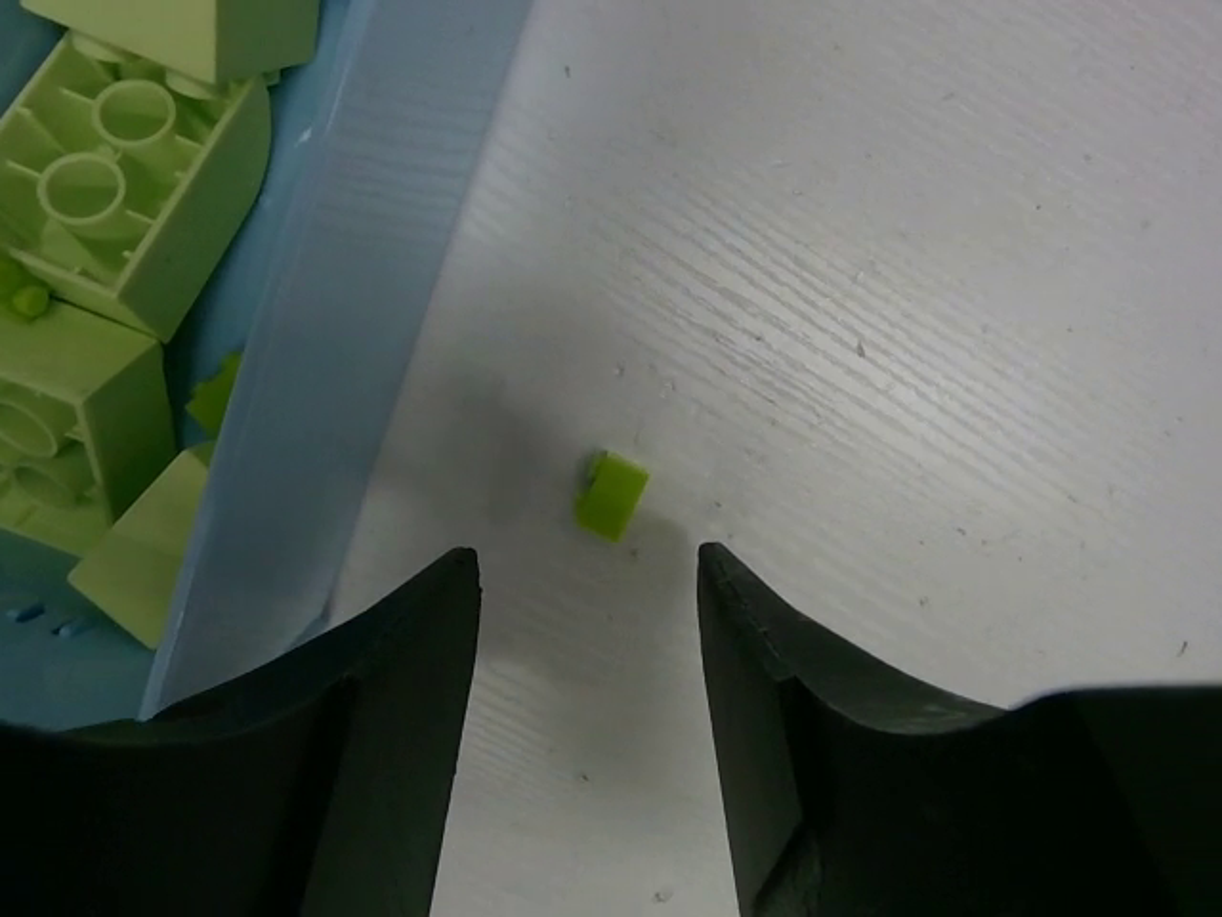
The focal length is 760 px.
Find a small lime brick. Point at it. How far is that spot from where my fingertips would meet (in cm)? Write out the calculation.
Where the fingertips would meet: pixel (588, 561), depth ~ 14.9 cm
Small lime brick: pixel (604, 511), depth ~ 15.3 cm
Ahead = object depth - fingertip depth = 15.3 - 14.9 = 0.4 cm
Right of the fingertips ~ 0.3 cm
Down from the fingertips ~ -1.0 cm
Total distance = sqrt(ahead**2 + right**2 + down**2) = sqrt(0.4**2 + 0.3**2 + (-1.0)**2) = 1.1 cm
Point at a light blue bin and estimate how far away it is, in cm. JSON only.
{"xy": [325, 281], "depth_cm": 9.3}
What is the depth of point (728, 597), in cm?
11.2
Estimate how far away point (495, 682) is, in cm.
16.6
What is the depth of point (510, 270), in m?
0.15
